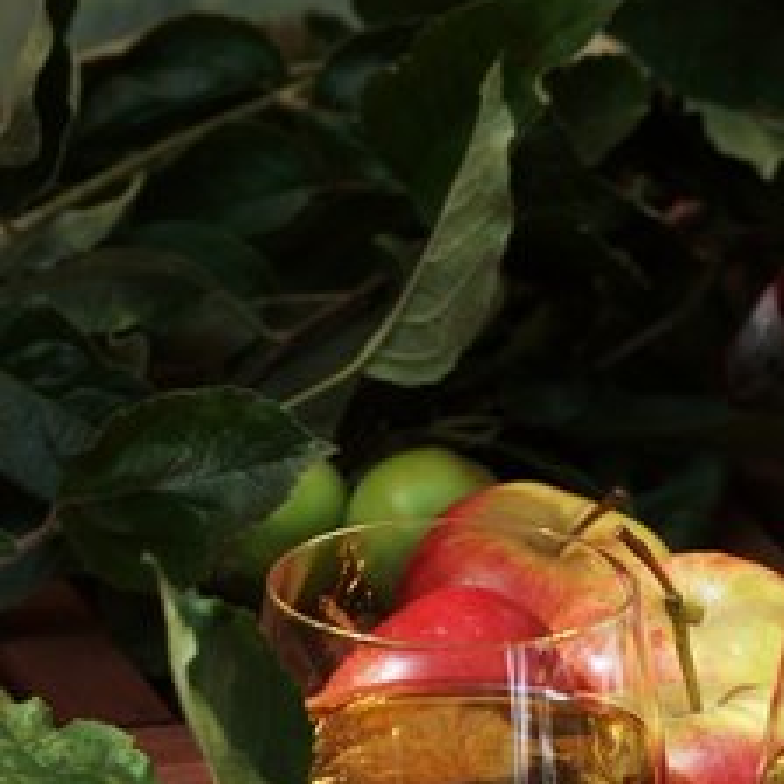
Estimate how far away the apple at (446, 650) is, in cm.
128.7
